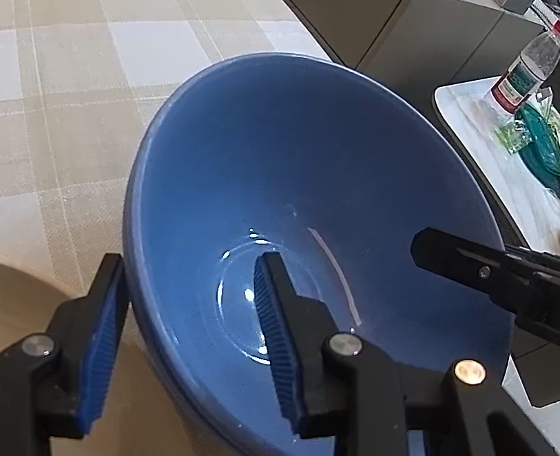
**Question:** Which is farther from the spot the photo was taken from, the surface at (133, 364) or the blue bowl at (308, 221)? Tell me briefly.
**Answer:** The blue bowl at (308, 221) is farther.

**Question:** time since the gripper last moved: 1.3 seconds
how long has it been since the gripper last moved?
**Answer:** it's been 1.3 seconds since the gripper last moved.

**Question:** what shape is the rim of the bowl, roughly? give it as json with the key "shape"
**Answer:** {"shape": "round"}

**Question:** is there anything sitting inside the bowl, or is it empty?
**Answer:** the bowl looks empty.

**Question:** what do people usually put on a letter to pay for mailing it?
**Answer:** a postage stamp

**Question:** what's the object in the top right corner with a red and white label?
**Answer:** a plastic bottle

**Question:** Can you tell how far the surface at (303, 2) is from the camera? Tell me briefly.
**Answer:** About 26.6 inches.

